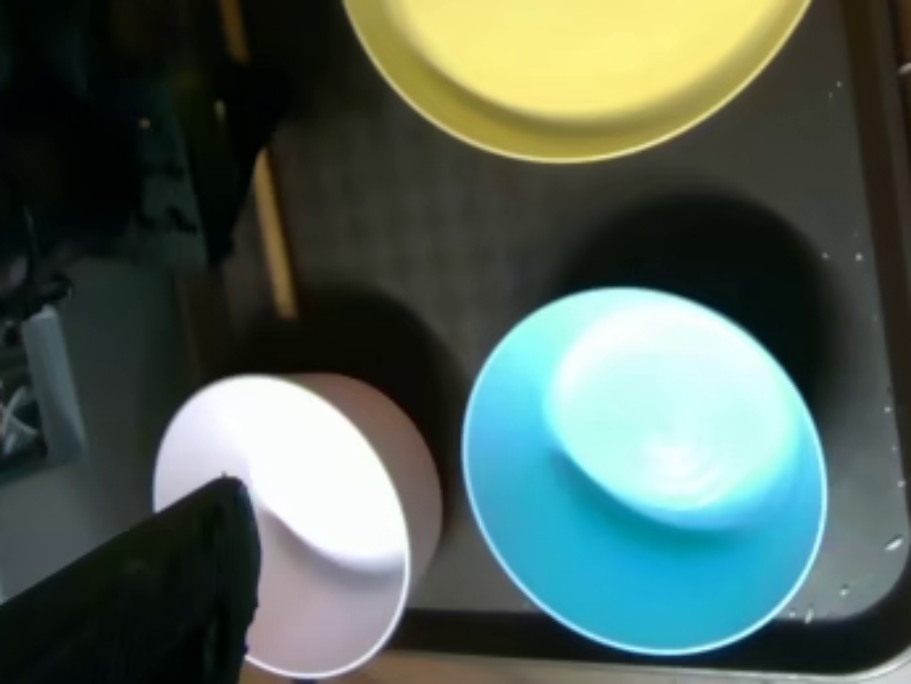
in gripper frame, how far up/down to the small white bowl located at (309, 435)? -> Down: 14.7 cm.
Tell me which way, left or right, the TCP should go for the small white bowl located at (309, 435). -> Left.
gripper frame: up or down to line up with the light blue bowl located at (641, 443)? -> Down.
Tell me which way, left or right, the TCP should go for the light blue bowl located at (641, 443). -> Right.
